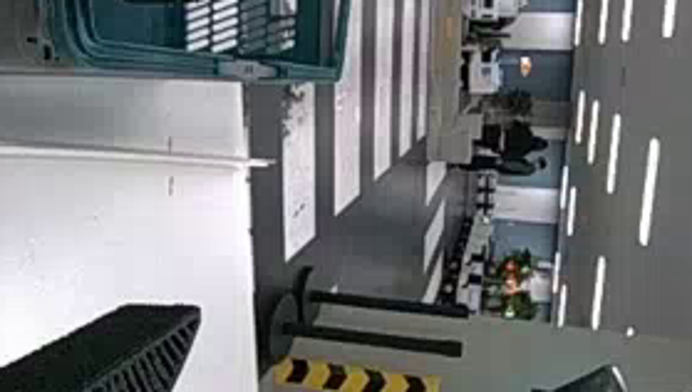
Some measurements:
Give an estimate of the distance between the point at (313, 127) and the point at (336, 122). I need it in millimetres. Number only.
371

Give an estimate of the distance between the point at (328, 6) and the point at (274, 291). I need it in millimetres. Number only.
2310

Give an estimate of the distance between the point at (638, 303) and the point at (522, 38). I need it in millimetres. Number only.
7776

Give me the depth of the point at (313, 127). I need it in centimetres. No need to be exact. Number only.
293

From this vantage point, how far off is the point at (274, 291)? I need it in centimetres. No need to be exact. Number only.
265

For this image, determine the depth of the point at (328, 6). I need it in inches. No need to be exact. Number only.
17

